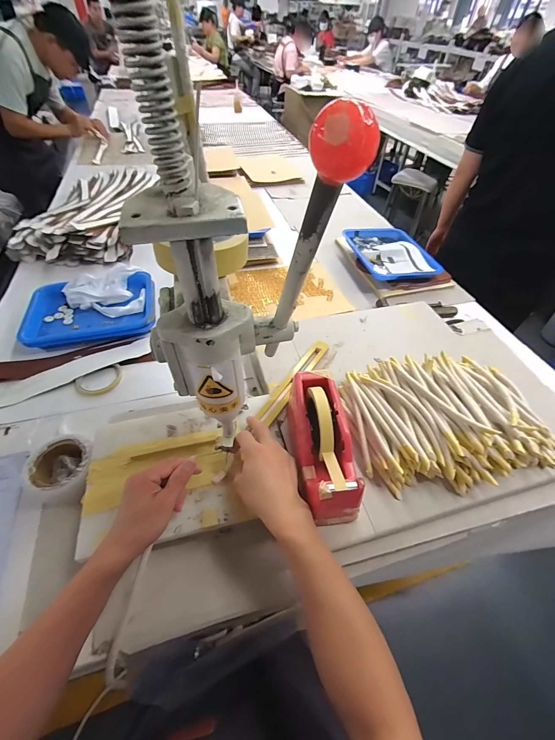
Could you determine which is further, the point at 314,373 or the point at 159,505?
the point at 314,373

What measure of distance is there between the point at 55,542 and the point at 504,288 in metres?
1.249

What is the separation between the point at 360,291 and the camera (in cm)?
86.4

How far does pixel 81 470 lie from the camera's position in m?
0.467

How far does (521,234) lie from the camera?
86.8 cm

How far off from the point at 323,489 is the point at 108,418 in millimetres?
429

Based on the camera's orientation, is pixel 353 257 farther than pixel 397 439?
Yes

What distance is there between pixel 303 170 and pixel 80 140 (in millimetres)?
1056

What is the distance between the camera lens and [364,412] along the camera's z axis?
488mm

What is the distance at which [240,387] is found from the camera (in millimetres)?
353

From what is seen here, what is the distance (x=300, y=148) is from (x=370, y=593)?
201.1cm

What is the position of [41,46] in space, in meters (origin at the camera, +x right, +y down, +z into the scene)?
(-0.997, -1.369, 1.289)

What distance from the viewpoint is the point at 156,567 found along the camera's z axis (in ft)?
1.396

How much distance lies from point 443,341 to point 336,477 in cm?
47.4

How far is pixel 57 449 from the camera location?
0.492 meters

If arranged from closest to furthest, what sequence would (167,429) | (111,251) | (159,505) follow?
(159,505) < (167,429) < (111,251)

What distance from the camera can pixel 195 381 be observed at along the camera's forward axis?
1.060 ft

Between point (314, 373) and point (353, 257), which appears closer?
point (314, 373)

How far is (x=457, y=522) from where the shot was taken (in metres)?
0.450

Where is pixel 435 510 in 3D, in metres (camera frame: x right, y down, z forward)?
(0.225, 0.201, 0.435)

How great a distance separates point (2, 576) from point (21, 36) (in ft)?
6.226

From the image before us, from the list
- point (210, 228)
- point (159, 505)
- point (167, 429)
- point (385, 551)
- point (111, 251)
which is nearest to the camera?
point (210, 228)

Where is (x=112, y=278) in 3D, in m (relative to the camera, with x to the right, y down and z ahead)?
(-0.416, -0.229, 0.767)
